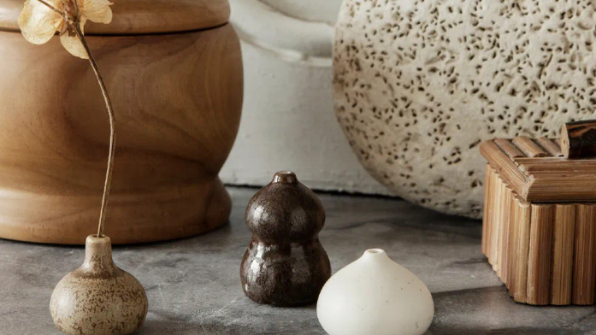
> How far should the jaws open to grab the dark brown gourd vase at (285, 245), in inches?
1.4
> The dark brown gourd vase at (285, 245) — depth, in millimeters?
753
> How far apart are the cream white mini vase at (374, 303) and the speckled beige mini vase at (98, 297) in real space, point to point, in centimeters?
12.2
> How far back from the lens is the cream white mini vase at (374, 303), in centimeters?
69.7
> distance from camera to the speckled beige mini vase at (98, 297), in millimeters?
704
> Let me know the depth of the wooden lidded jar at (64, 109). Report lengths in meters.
0.801
